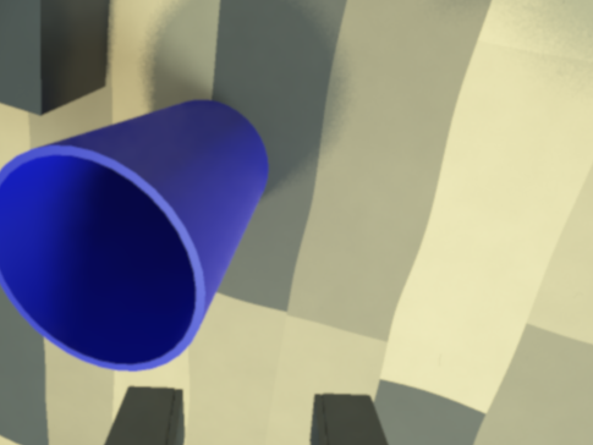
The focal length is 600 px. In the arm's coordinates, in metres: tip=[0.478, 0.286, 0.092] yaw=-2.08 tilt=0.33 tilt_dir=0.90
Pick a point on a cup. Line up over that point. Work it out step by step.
Cup: pixel (115, 237)
Where the gripper would land: (379, 143)
Error right in the image ≈ -0.104 m
Error up in the image ≈ -0.042 m
Image right, in the arm's axes = (cos(yaw), sin(yaw)) = (cos(-2.08), sin(-2.08)) = (-0.487, -0.873)
Image up, in the arm's axes = (-sin(yaw), cos(yaw)) = (0.873, -0.487)
Move = error right * image right + error up * image up = -0.104 * (-0.487, -0.873) + (-0.042) * (0.873, -0.487) = (0.014, 0.111) m
New position = tip + move = (0.478, 0.286) + (0.014, 0.111) = (0.492, 0.397) m
Length of the move = sqrt(0.014^2 + 0.111^2) = 0.112 m
Lined up to begin with (within 0.02 m)? 0.112 >= 0.02, so no
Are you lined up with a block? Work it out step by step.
Block: pixel (22, 29)
Where the gripper would land: (379, 143)
Error right in the image ≈ -0.135 m
Error up in the image ≈ 0.046 m
Image right, in the arm's axes = (cos(yaw), sin(yaw)) = (cos(-2.08), sin(-2.08)) = (-0.487, -0.873)
Image up, in the arm's axes = (-sin(yaw), cos(yaw)) = (0.873, -0.487)
Move = error right * image right + error up * image up = -0.135 * (-0.487, -0.873) + 0.046 * (0.873, -0.487) = (0.106, 0.095) m
New position = tip + move = (0.478, 0.286) + (0.106, 0.095) = (0.584, 0.381) m
Length of the move = sqrt(0.106^2 + 0.095^2) = 0.142 m
Lined up (within 0.02 m)? 0.142 >= 0.02, so no
